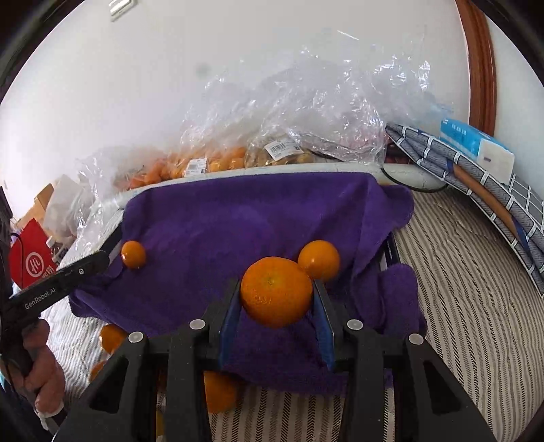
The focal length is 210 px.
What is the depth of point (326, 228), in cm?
19.2
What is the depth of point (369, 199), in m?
0.19
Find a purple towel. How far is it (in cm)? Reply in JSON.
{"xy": [201, 232], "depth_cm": 23.4}
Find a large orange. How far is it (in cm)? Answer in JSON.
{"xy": [276, 289], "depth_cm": 10.3}
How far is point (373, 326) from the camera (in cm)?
11.9
